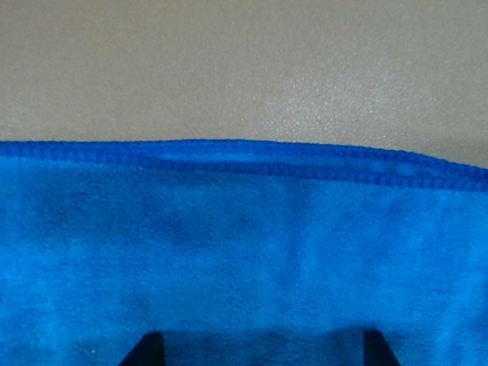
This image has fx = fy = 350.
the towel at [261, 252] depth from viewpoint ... 14cm
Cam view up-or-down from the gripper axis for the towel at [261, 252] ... up
